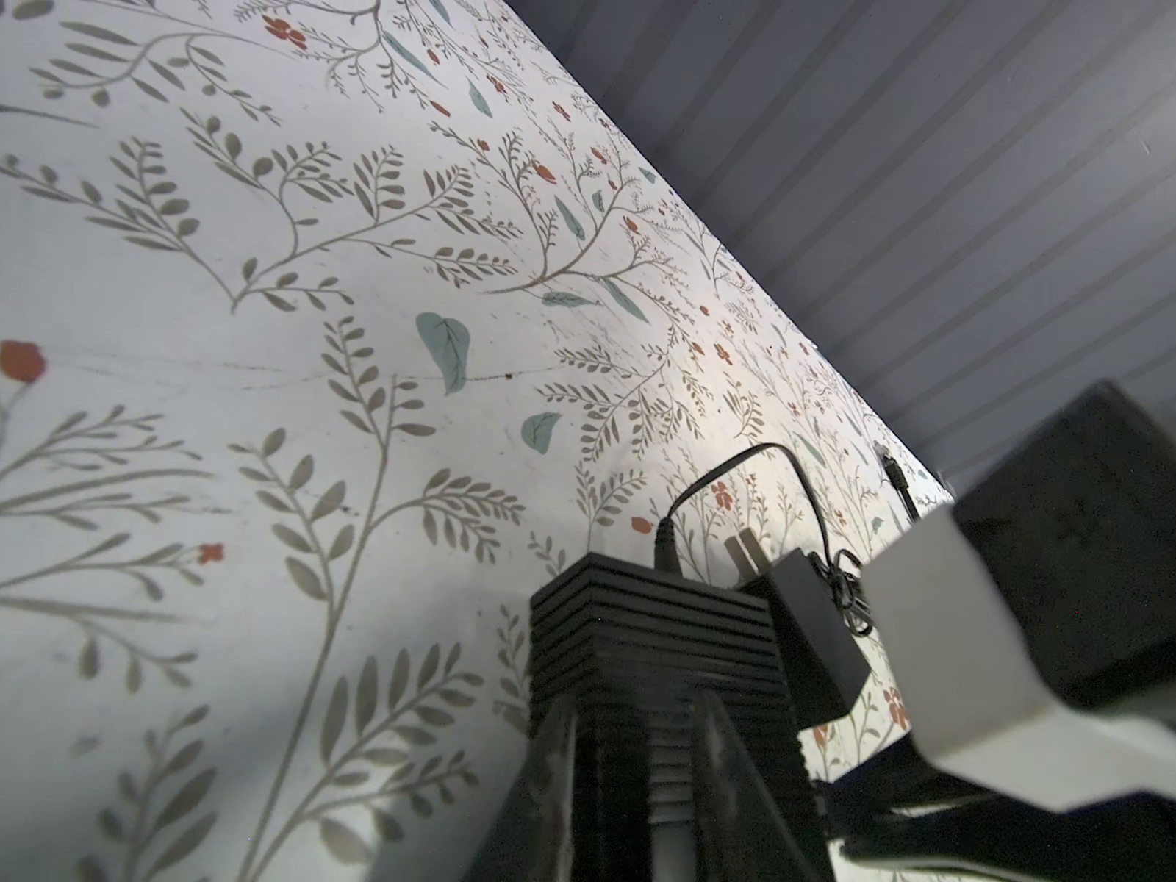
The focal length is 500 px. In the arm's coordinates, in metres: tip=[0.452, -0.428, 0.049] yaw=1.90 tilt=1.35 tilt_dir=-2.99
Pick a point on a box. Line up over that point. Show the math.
Box: at (646, 634)
Going straight down, the gripper lands at: (619, 733)
Gap right in the picture ≈ 0.005 m
Gap up in the picture ≈ 0.020 m
Picture right, in the arm's axes = (cos(yaw), sin(yaw)) = (cos(1.90), sin(1.90)) = (-0.323, 0.946)
Picture up, in the arm's axes = (-sin(yaw), cos(yaw)) = (-0.946, -0.323)
Move = gap right * picture right + gap up * picture up = 0.005 * (-0.323, 0.946) + 0.020 * (-0.946, -0.323) = (-0.021, -0.002) m
New position = tip + move = (0.452, -0.428) + (-0.021, -0.002) = (0.431, -0.430) m
Length of the move = sqrt((-0.021)^2 + (-0.002)^2) = 0.021 m
Lined up before moving (within 0.02 m)? 0.021 >= 0.02, so no
